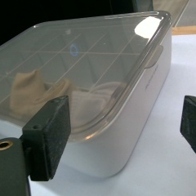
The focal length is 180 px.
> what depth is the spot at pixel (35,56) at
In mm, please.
341 millimeters.
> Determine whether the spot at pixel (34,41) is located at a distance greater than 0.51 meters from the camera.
No.
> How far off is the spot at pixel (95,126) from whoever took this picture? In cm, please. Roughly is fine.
14 centimeters.
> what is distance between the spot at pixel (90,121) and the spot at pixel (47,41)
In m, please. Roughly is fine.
0.28 meters.
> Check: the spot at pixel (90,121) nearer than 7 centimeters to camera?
No.
